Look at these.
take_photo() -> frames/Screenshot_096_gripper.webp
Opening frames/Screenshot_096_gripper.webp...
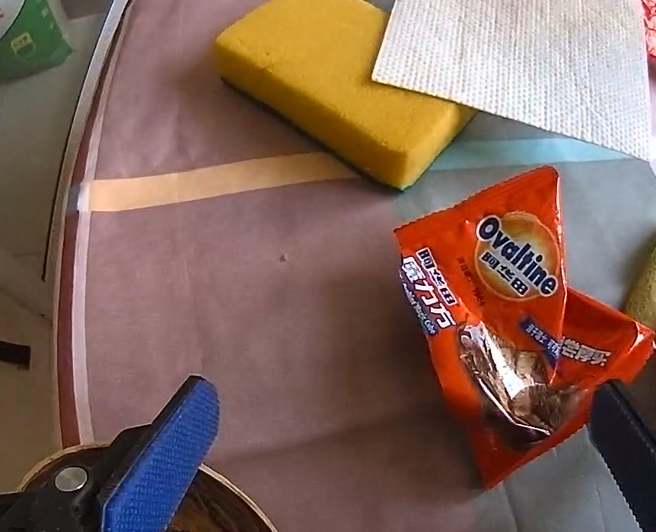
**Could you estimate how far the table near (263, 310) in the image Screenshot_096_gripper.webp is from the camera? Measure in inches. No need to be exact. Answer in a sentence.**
The table near (263, 310) in the image Screenshot_096_gripper.webp has a depth from the camera of 7 in.

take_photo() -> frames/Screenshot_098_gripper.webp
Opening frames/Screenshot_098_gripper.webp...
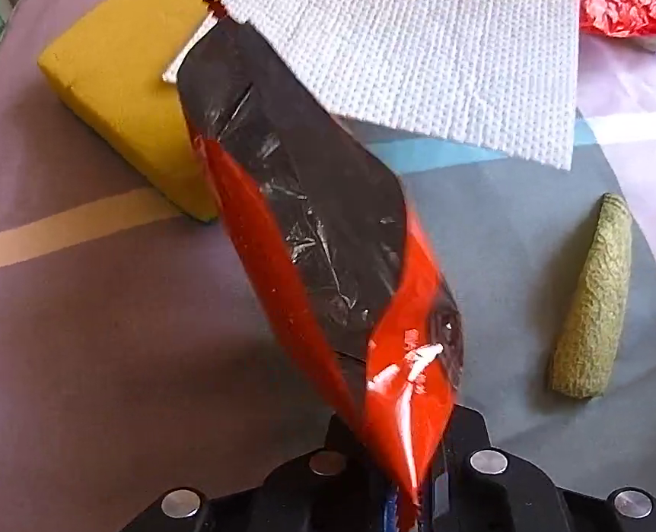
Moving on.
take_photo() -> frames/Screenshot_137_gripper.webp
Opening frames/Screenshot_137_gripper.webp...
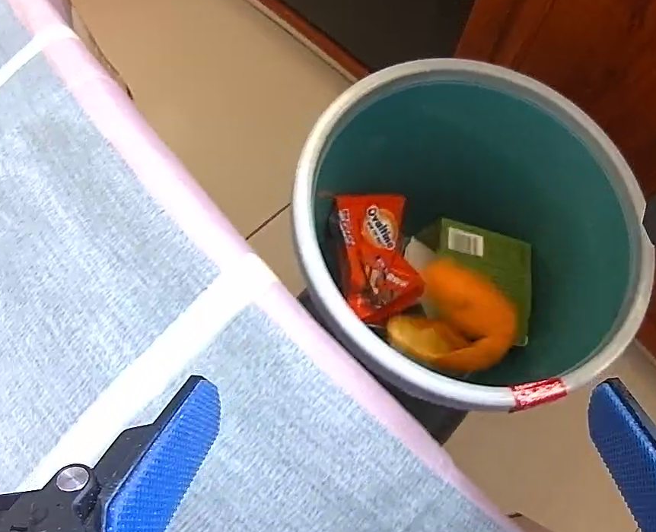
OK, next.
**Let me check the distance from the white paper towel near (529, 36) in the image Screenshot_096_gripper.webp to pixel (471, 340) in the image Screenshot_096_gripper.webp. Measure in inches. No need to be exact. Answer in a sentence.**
A string stretched from the white paper towel near (529, 36) in the image Screenshot_096_gripper.webp to pixel (471, 340) in the image Screenshot_096_gripper.webp would measure 6 in.

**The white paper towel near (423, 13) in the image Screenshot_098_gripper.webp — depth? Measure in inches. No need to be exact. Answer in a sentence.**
The scene depth at the white paper towel near (423, 13) in the image Screenshot_098_gripper.webp is 6 in.

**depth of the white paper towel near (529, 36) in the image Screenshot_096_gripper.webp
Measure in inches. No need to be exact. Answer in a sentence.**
From the lens, the white paper towel near (529, 36) in the image Screenshot_096_gripper.webp is about 8 in away.

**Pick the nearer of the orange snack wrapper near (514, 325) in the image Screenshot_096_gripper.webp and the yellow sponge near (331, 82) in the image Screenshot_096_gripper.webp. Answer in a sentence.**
Looking at the orange snack wrapper near (514, 325) in the image Screenshot_096_gripper.webp and the yellow sponge near (331, 82) in the image Screenshot_096_gripper.webp, what sits nearer the lens is the orange snack wrapper.

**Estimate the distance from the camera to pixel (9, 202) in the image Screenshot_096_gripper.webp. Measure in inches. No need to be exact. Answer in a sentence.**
The z-distance from the camera to pixel (9, 202) in the image Screenshot_096_gripper.webp is 29 in.

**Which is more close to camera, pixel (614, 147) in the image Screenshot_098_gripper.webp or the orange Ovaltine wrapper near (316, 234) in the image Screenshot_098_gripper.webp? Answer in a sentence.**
Between pixel (614, 147) in the image Screenshot_098_gripper.webp and the orange Ovaltine wrapper near (316, 234) in the image Screenshot_098_gripper.webp, the lens is nearest to the orange Ovaltine wrapper near (316, 234) in the image Screenshot_098_gripper.webp.

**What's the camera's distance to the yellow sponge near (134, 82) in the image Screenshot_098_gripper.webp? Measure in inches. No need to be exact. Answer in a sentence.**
The range from the camera to the yellow sponge near (134, 82) in the image Screenshot_098_gripper.webp is 6 in.

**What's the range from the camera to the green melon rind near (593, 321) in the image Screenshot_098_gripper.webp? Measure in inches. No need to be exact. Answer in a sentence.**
Seen from the camera, the green melon rind near (593, 321) in the image Screenshot_098_gripper.webp lies at a depth of 5 in.

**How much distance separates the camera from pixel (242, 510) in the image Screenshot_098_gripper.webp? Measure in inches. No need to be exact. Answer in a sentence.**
The z-distance from the camera to pixel (242, 510) in the image Screenshot_098_gripper.webp is 3 in.

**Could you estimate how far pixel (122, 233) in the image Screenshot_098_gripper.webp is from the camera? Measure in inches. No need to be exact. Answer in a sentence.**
The distance between the camera and pixel (122, 233) in the image Screenshot_098_gripper.webp comes out to 6 in.

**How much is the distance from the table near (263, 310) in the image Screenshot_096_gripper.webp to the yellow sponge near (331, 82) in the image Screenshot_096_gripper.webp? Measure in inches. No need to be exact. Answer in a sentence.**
Going straight from the table near (263, 310) in the image Screenshot_096_gripper.webp to the yellow sponge near (331, 82) in the image Screenshot_096_gripper.webp covers 4 in.

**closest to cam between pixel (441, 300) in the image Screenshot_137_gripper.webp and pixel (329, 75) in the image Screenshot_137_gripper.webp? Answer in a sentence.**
In the comparison between pixel (441, 300) in the image Screenshot_137_gripper.webp and pixel (329, 75) in the image Screenshot_137_gripper.webp, the closer to the camera is pixel (441, 300) in the image Screenshot_137_gripper.webp.

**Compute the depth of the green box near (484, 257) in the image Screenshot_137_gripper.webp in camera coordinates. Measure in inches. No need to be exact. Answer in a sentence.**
The scene depth at the green box near (484, 257) in the image Screenshot_137_gripper.webp is 15 in.

